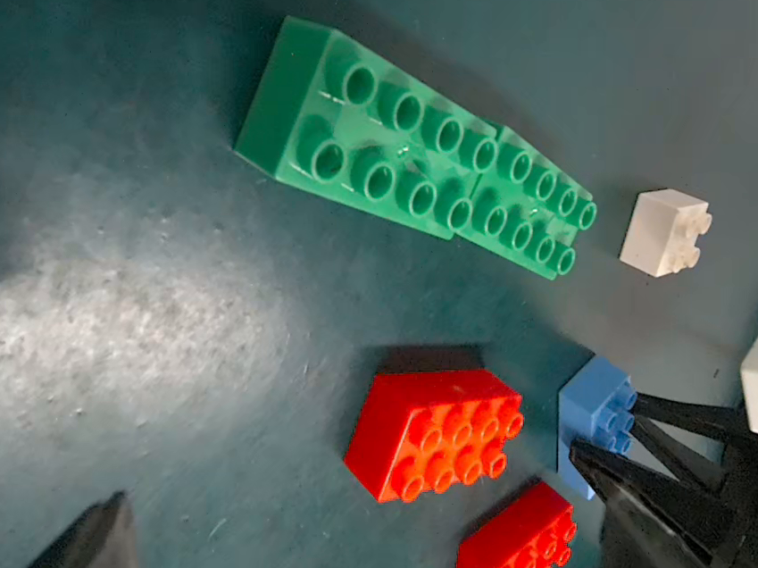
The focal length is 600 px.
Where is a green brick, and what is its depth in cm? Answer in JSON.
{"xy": [351, 130], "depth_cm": 13.1}
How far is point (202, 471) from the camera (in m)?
0.160
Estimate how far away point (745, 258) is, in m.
0.402
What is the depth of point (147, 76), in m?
0.117
